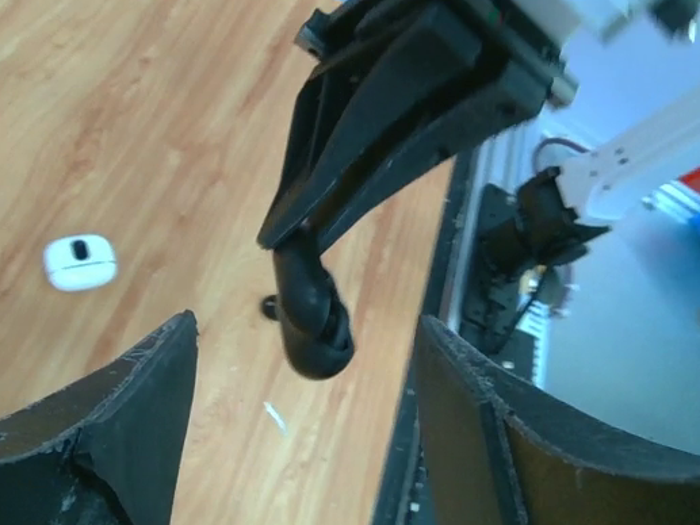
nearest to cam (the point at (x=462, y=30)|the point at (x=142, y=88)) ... point at (x=462, y=30)
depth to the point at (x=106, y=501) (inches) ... 3.0
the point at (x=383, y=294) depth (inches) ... 24.2
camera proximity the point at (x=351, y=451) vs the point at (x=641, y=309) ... point at (x=351, y=451)
